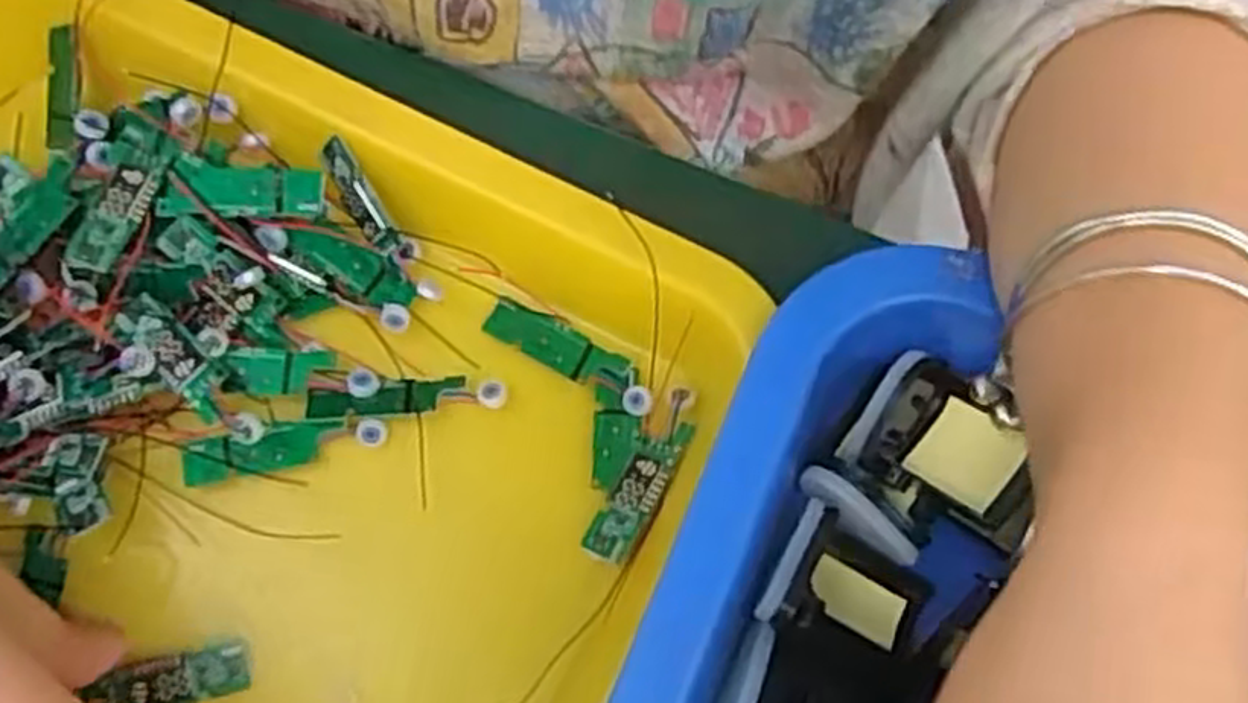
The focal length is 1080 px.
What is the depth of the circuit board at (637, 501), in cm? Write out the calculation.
Edges: (682, 422), (618, 563)
True size ≈ 4.0 cm
Size in pixels = √((682 - 618)² + (563 - 422)²) = 155 px
Depth = focal length × true size / size in pixels = 1080 × 4.0 / 155 = 27.9 cm
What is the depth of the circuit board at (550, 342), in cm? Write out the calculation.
Edges: (492, 309), (630, 384)
True size ≈ 4.3 cm
Size in pixels = √((630 - 492)² + (384 - 309)²) = 157 px
Depth = focal length × true size / size in pixels = 1080 × 4.3 / 157 = 29.6 cm
